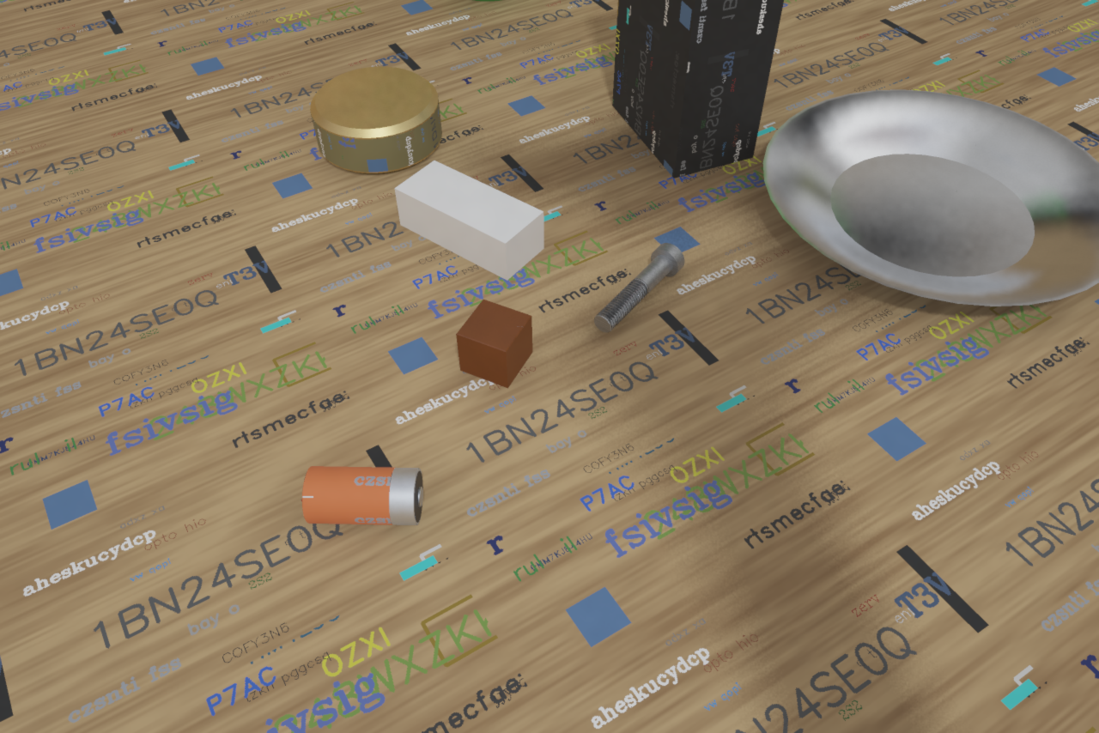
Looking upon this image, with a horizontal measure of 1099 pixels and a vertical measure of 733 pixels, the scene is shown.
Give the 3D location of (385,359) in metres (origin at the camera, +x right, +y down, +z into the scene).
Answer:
(-0.089, -0.004, 0.481)

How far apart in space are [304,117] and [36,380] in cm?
26.8

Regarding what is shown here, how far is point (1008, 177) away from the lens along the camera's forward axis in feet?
1.897

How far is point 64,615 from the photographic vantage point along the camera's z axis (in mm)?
382

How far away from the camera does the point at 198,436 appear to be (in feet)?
1.466

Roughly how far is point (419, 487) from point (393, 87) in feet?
1.032

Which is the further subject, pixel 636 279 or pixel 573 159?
pixel 573 159

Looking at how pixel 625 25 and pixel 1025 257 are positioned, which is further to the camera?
pixel 625 25

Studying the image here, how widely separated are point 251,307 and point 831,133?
39.0 cm

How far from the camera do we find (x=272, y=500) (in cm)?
42.1

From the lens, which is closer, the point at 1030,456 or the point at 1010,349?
the point at 1030,456

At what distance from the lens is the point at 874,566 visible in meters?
0.397

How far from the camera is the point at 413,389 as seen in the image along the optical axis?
467mm

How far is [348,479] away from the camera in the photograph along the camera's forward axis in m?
0.398

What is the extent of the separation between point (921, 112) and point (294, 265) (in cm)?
42.9

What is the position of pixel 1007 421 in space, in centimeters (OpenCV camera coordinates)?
(23.2, 2.8, 45.1)

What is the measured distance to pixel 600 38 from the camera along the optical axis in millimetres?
714
